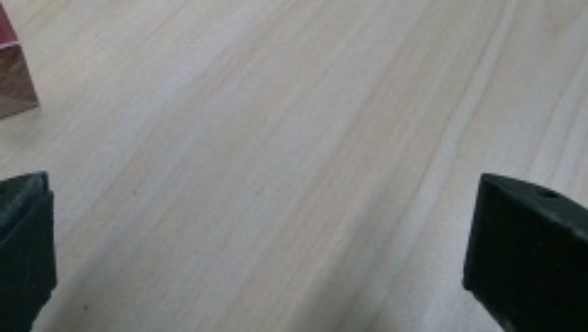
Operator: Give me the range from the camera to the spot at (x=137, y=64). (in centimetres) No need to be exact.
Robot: Approx. 14 centimetres.
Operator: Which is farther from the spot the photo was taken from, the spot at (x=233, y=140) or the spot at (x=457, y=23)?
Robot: The spot at (x=457, y=23).
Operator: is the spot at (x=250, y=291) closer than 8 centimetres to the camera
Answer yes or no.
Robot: No.
